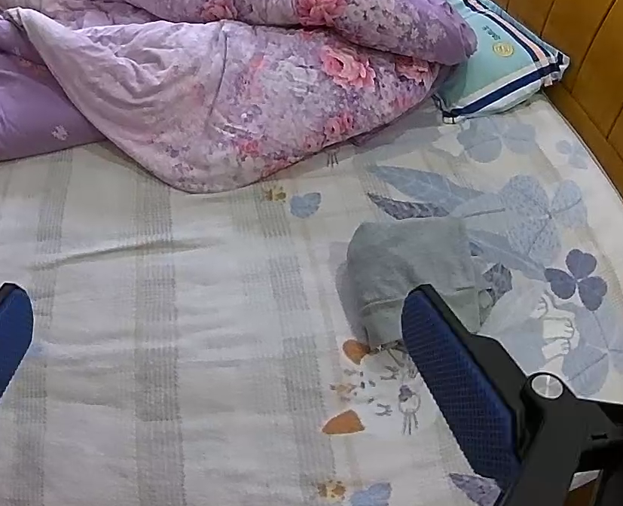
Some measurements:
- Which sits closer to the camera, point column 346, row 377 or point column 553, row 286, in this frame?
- Point column 346, row 377.
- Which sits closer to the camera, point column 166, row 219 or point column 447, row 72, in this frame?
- Point column 166, row 219.
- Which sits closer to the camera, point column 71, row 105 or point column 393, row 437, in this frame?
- Point column 393, row 437.
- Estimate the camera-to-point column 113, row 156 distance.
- Roughly 36.7 inches.
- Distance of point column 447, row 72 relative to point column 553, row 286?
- Roughly 23.9 inches.
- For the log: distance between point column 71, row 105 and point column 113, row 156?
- Roughly 6.3 inches.
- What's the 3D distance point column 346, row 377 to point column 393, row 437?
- Roughly 5.1 inches.
